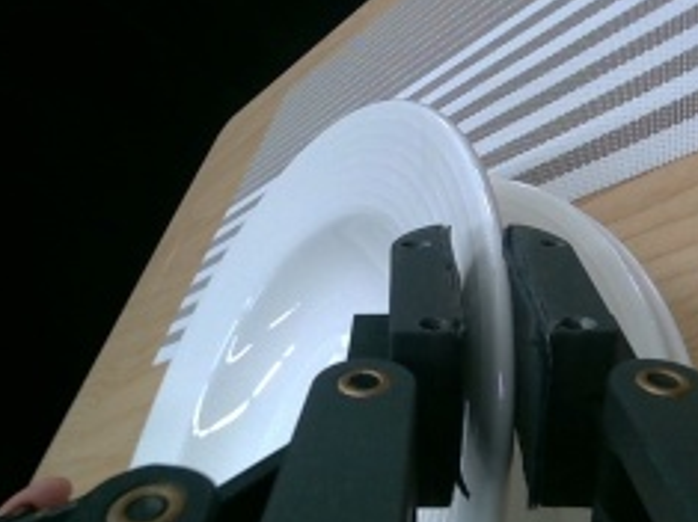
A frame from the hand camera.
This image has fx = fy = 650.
(1) Need depth of the spot at pixel (215, 312) from the camera.
A. 241 millimeters B. 137 millimeters
Solution: A
(2) How far off is the spot at pixel (319, 437) from the spot at pixel (286, 66)?
A. 851 millimeters B. 429 millimeters C. 1686 millimeters D. 217 millimeters
Solution: C
(3) Need the farther of the spot at pixel (286, 66) and the spot at pixel (384, 413) from the camera.
A. the spot at pixel (286, 66) B. the spot at pixel (384, 413)
Solution: A
(4) Looking at this photo, is the spot at pixel (319, 437) or the spot at pixel (203, 217) farther from where the picture was taken?
A. the spot at pixel (319, 437) B. the spot at pixel (203, 217)
Solution: B
